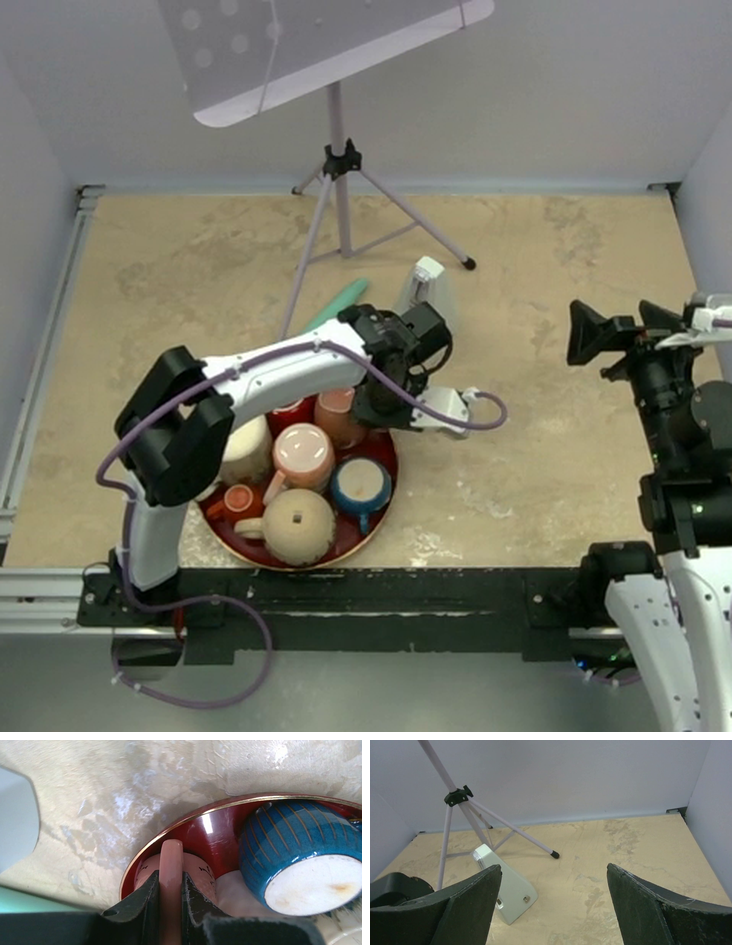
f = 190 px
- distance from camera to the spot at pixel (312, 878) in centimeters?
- 11.7 centimetres
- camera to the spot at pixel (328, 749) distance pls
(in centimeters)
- 13.1 centimetres
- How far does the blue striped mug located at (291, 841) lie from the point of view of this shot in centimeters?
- 11.4 centimetres
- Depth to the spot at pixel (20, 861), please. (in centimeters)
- 21.9 centimetres
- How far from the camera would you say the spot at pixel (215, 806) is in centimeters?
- 13.7 centimetres
